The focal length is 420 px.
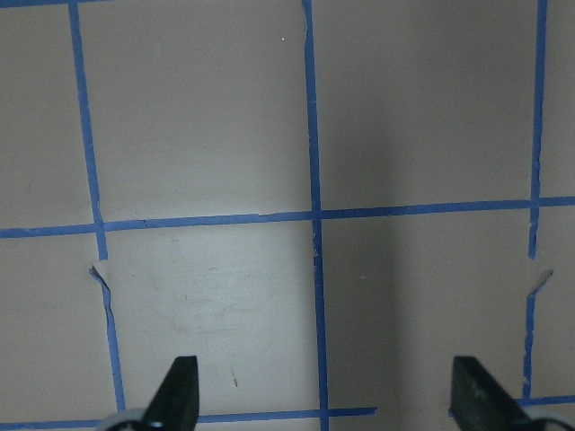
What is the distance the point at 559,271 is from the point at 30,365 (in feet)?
2.042

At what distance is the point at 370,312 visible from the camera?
18.89 inches

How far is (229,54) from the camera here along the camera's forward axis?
43.5 cm

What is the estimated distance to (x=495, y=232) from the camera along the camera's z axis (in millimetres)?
465

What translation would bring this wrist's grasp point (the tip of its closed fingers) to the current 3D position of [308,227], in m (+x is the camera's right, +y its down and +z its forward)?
(0.008, -0.046, 0.304)

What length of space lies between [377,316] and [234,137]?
10.20 inches

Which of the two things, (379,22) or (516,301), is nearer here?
(379,22)

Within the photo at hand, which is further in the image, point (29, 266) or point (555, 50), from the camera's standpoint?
point (29, 266)

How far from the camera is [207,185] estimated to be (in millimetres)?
456

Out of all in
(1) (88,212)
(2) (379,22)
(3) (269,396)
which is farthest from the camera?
(3) (269,396)

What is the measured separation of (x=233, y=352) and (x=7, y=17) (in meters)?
0.434

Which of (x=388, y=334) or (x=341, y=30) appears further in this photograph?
(x=388, y=334)

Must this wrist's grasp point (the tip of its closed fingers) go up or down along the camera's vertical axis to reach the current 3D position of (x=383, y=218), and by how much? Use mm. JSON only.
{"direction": "up", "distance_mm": 56}

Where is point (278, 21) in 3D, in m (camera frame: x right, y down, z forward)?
(-0.011, -0.202, 0.431)

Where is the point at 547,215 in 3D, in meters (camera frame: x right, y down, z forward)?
(0.286, -0.001, 0.462)

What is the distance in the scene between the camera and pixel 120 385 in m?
0.493

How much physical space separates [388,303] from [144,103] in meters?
0.349

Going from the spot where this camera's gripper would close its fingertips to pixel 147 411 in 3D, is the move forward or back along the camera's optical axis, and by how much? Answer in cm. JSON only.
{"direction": "back", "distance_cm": 4.8}

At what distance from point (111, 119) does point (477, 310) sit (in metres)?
0.459

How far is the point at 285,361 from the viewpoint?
0.489m

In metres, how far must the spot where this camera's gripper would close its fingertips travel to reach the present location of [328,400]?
0.375

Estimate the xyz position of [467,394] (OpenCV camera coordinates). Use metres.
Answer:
(0.057, 0.057, 0.132)

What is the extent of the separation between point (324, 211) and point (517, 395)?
1.058ft

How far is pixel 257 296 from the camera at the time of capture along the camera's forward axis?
476 millimetres

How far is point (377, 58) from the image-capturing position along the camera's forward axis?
1.433 ft

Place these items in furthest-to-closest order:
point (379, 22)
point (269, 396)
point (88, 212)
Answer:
point (269, 396) → point (88, 212) → point (379, 22)

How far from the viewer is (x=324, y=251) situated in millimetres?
468
